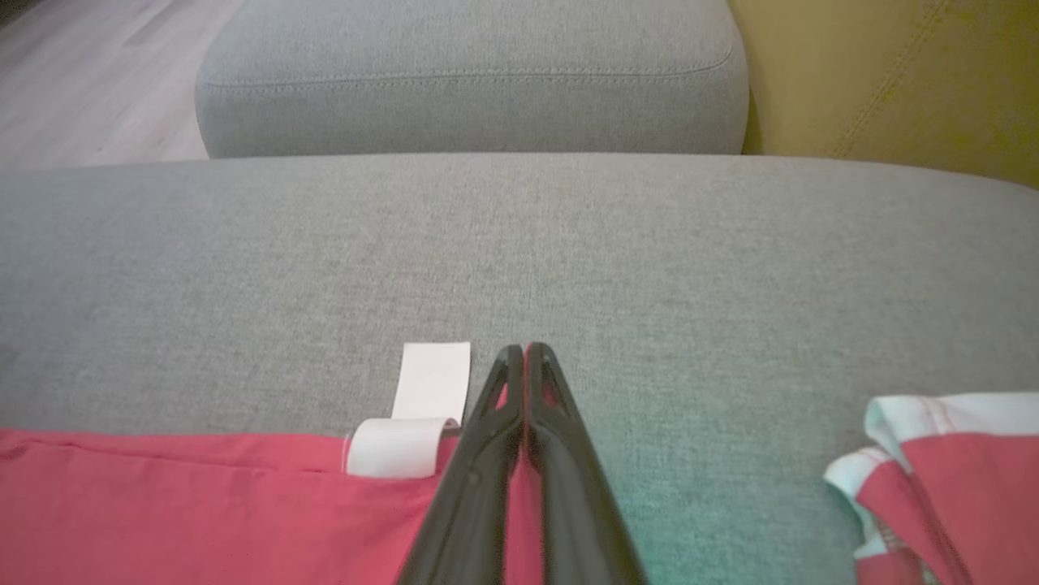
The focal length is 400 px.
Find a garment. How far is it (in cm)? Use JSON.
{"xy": [204, 504], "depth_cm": 12.0}
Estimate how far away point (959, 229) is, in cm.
18.5
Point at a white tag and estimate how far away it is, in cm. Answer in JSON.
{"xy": [430, 390], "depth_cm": 13.9}
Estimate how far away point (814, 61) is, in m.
0.32
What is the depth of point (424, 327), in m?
0.16
